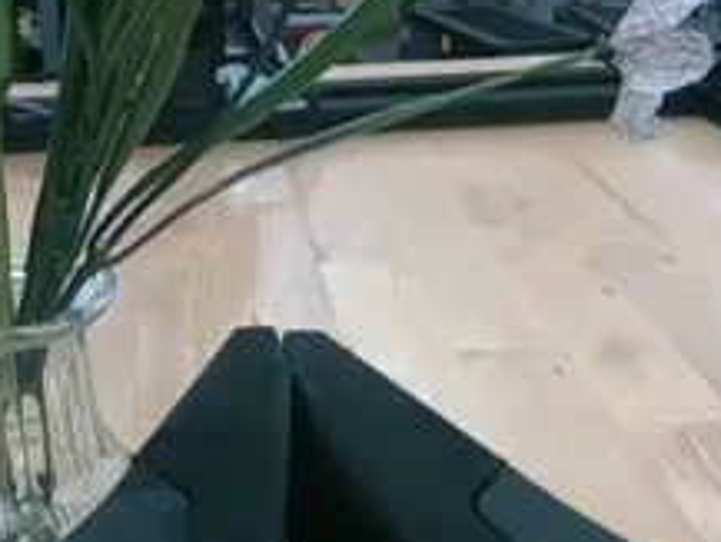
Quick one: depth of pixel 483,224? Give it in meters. 0.615 m, roughly.
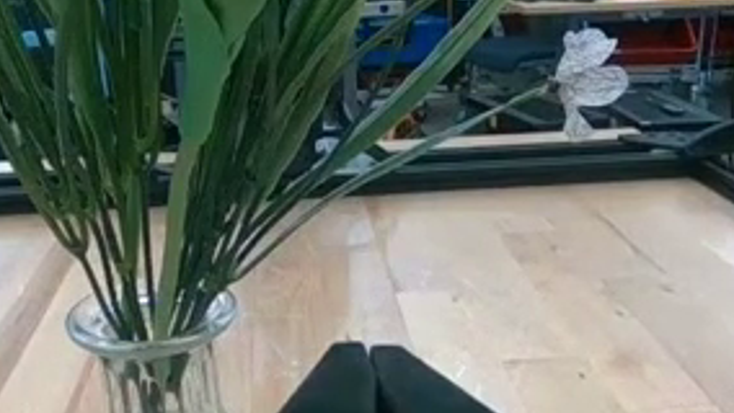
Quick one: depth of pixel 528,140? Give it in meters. 0.846 m, roughly.
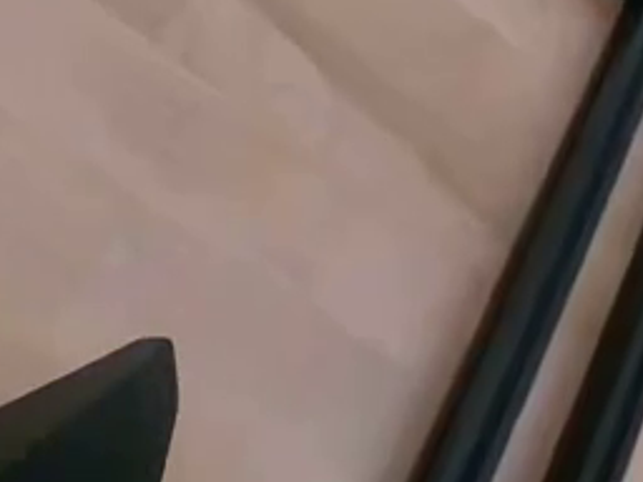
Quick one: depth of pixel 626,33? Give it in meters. 0.356 m, roughly.
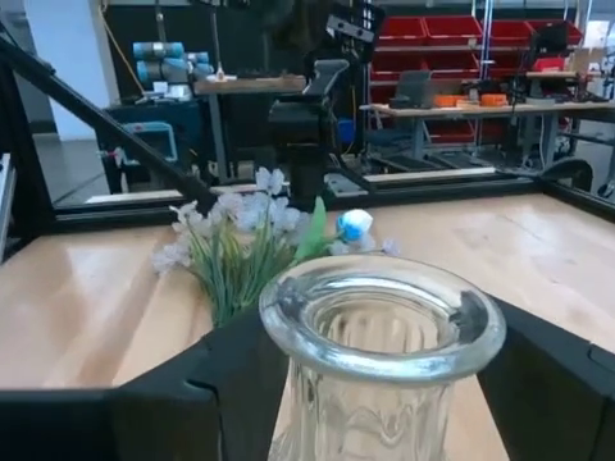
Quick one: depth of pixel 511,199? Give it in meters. 0.600 m, roughly.
